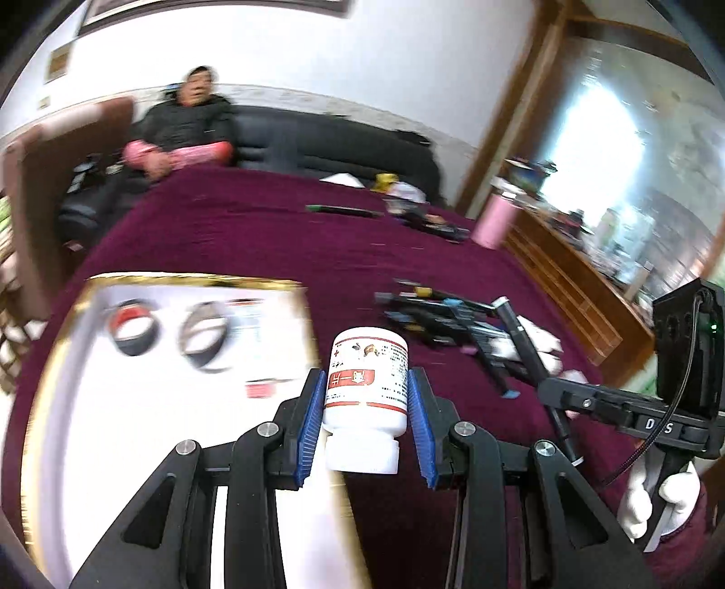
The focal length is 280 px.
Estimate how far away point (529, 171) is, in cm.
105.7
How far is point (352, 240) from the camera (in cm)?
46.4
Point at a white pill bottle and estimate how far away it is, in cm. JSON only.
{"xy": [366, 399], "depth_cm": 9.5}
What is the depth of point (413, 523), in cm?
17.2
